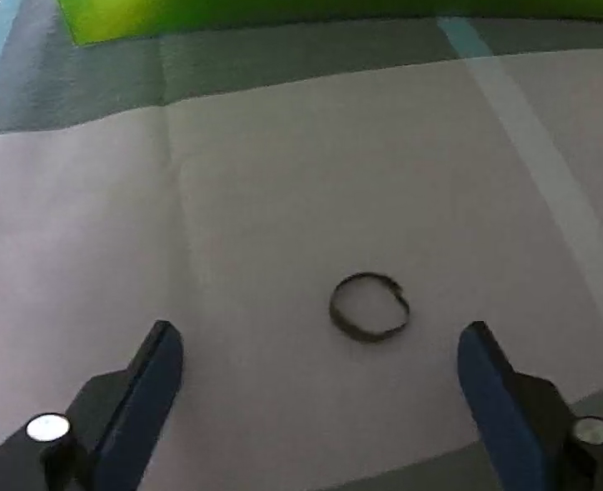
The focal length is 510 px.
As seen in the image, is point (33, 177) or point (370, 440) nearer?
point (370, 440)

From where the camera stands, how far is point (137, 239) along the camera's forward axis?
14.6 cm

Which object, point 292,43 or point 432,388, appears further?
point 292,43

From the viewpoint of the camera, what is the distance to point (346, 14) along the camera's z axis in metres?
0.192

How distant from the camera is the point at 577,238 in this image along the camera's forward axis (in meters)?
0.145

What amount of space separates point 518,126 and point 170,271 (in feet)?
0.415

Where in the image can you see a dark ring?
(370, 306)

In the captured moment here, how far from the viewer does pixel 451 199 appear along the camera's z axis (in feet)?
0.499

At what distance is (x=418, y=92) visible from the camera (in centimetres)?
17.4

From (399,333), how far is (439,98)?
89 millimetres

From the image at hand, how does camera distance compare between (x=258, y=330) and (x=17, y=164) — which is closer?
(x=258, y=330)

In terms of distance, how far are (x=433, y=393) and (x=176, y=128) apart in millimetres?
116

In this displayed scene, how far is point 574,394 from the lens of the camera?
0.397 feet

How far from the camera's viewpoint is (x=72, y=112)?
0.171 m

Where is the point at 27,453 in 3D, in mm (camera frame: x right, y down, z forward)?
(-43, 34, 68)

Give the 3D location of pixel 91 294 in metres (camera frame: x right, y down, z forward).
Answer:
(-0.059, 0.015, 0.137)

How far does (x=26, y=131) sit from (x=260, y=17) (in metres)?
0.101

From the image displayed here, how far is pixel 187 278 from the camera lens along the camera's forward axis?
5.51 inches
